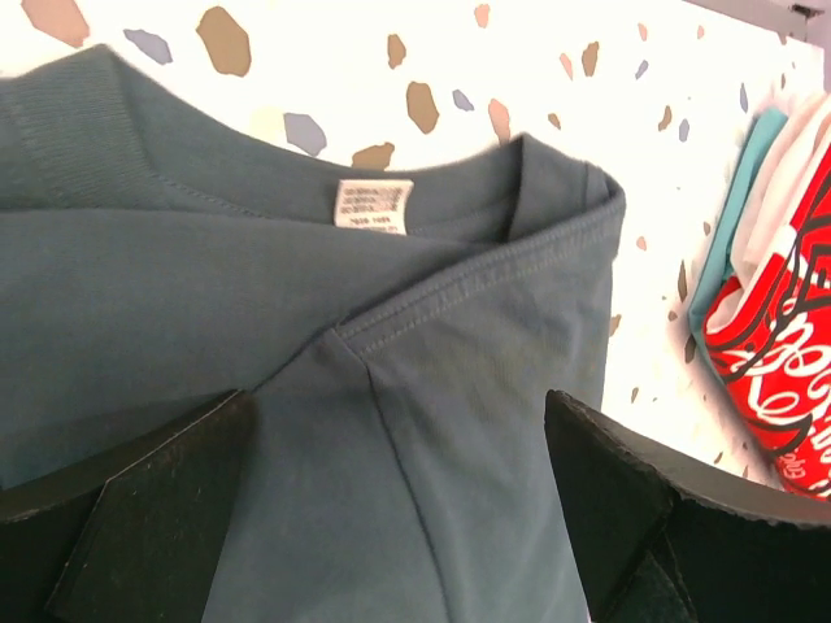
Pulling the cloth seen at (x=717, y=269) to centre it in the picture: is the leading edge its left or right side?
left
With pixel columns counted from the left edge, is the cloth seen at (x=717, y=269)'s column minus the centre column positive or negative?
positive
